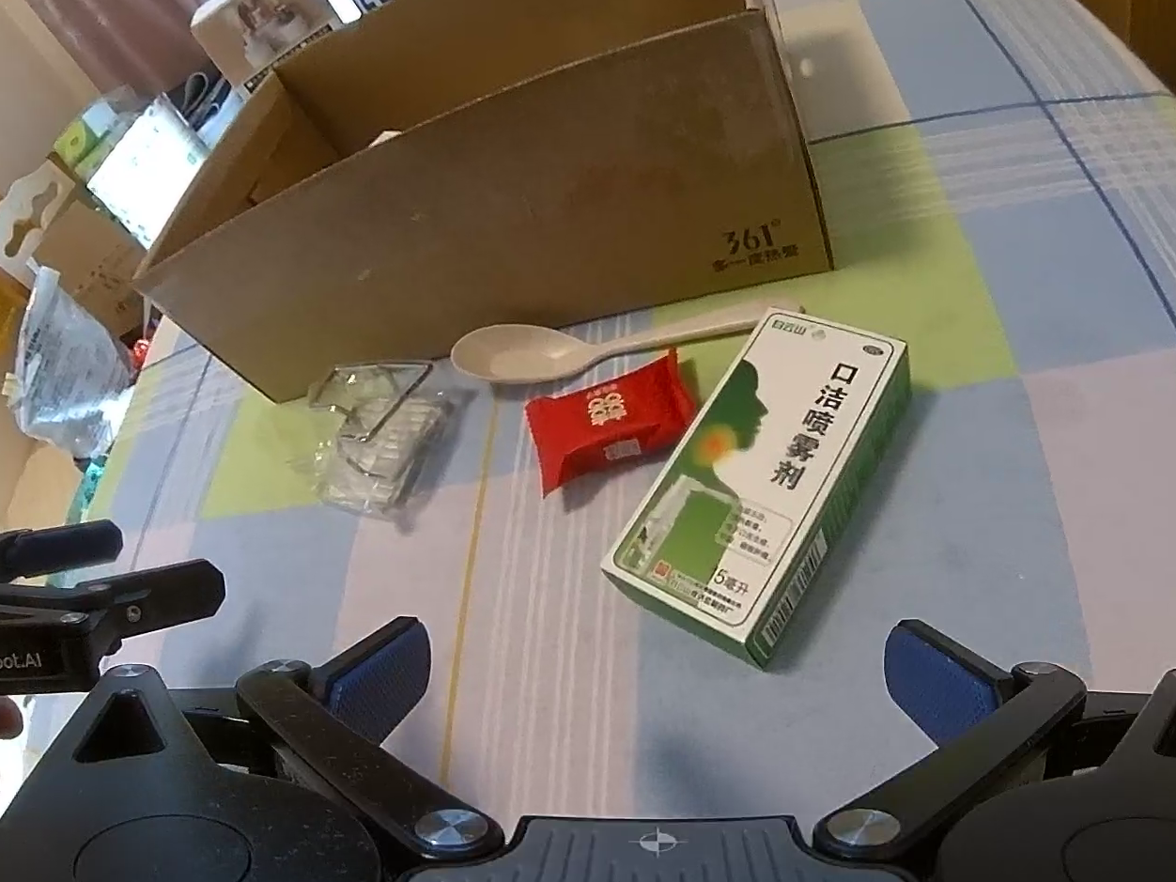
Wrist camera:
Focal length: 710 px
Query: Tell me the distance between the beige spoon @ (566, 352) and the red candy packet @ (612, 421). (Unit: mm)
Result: 67 millimeters
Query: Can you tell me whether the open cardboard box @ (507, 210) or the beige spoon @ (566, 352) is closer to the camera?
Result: the open cardboard box
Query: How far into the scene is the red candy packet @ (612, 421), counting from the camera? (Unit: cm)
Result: 25.9 centimeters
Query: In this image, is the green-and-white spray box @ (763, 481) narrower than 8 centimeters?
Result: yep
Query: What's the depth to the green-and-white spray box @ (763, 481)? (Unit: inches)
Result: 8.4 inches
